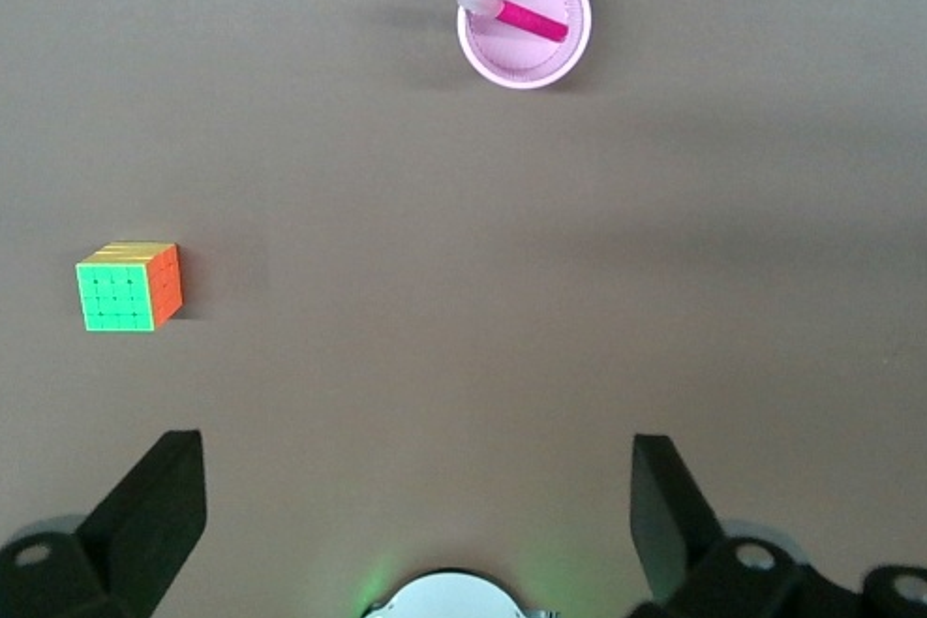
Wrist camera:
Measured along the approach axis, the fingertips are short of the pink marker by 13 inches.
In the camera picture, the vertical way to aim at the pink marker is up.
